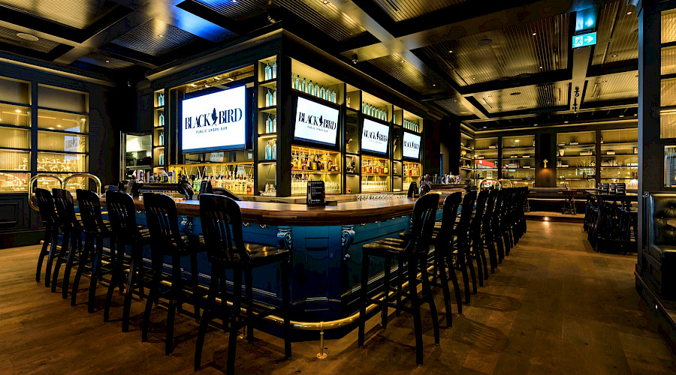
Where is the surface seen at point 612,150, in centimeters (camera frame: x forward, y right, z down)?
(1229, 988, -134)

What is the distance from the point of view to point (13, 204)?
19.9 feet

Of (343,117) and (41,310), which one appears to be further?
(343,117)

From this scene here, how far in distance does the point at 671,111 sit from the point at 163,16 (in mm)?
5812

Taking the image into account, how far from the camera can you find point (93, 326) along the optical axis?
2652 mm

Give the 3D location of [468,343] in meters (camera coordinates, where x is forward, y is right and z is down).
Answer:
(2.39, 0.91, 1.09)

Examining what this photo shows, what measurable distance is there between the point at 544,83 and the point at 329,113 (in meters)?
5.02

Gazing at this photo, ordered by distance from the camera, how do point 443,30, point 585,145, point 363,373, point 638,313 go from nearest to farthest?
point 363,373, point 638,313, point 443,30, point 585,145

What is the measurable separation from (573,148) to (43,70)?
15849 mm

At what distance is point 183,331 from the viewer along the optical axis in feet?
8.44

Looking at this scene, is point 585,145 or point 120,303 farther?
point 585,145

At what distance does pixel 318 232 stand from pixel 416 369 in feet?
3.48

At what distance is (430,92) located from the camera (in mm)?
8398

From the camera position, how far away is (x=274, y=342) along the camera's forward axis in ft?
7.91

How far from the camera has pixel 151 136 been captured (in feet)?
23.0

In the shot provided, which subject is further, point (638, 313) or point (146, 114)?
point (146, 114)

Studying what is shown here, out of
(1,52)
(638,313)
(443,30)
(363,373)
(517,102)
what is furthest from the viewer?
(517,102)

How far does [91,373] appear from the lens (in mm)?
2004

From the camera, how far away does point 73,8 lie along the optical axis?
4.48 m

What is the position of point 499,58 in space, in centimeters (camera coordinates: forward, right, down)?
(639, 303, -241)

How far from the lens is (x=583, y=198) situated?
36.7 feet

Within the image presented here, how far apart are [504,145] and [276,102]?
12.2 m

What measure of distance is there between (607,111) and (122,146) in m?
14.0
